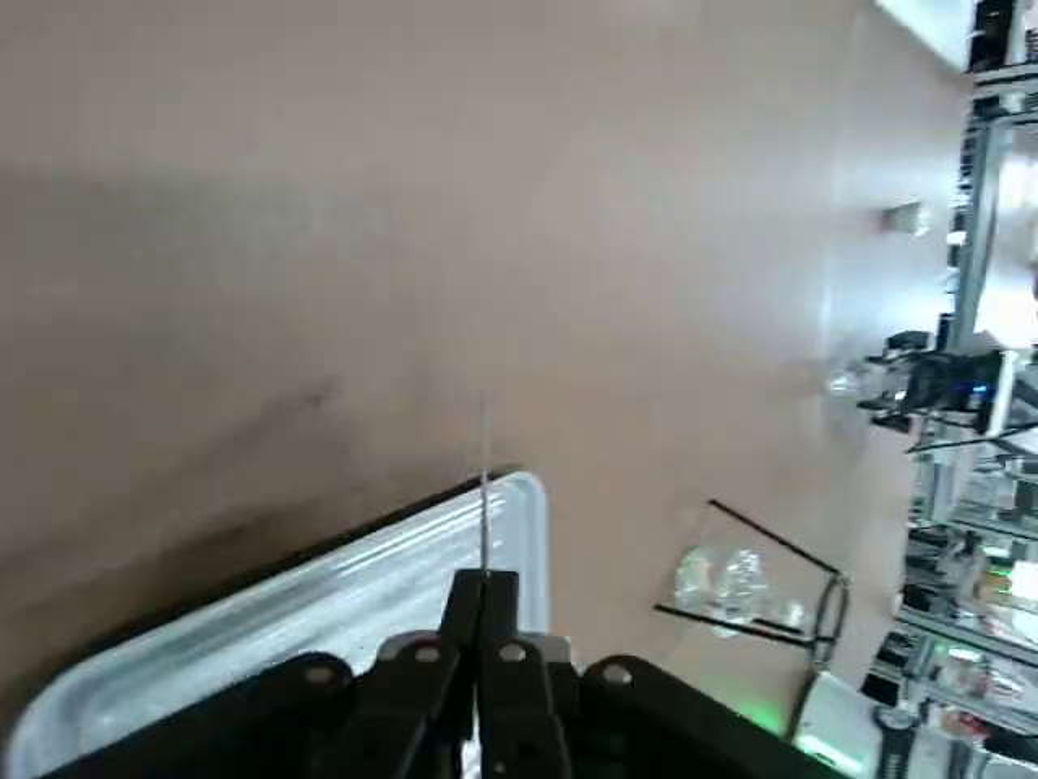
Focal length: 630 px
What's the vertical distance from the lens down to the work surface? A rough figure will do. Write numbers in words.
twenty-four centimetres
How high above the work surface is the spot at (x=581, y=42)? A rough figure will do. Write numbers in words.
zero centimetres
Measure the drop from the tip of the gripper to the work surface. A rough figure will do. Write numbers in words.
fourteen centimetres
